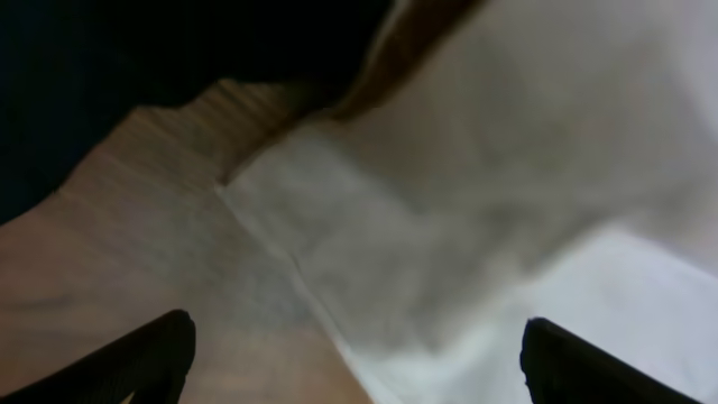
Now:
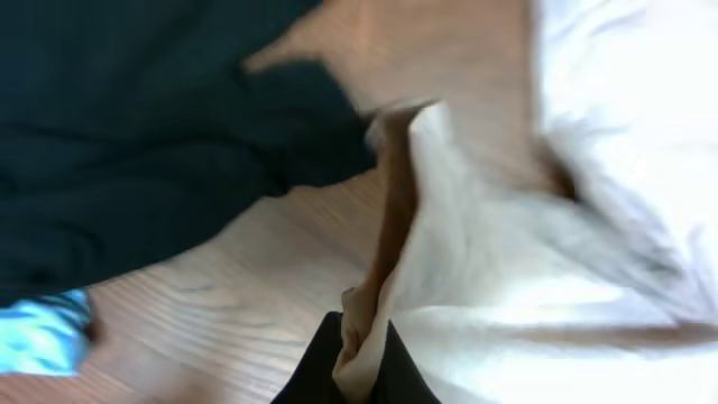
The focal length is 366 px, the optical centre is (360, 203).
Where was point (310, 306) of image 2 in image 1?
[279, 339]
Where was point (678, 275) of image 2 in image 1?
out of view
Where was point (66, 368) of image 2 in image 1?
out of view
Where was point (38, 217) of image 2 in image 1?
out of view
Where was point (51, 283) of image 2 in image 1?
out of view
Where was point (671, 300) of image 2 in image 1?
out of view
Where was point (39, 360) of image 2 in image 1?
out of view
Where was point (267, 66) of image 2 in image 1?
out of view
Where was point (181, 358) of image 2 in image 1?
out of view
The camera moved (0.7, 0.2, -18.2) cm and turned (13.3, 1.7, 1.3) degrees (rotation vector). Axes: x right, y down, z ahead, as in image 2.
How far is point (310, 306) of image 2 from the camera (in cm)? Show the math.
Match in image 1: (279, 339)
Lens distortion: small
Without the rotation = (279, 339) rotated by (-13.3, -1.7, -1.3) degrees = (261, 451)
Shift in y = 451 - 306 = 145 px
Pixels from centre = 451 - 203 = 248 px
Depth = (focal length * move down - pixels from centre * move ahead) / shift = (366 * 0.2 - 248 * (-18.2)) / 145 = (73.2 - (-4513.6)) / 145 = 4586.8 / 145 = 31.6 cm
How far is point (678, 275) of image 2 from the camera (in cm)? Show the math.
Match in image 1: out of view, so can't triangulate
Depth by eye: about 29.0 cm
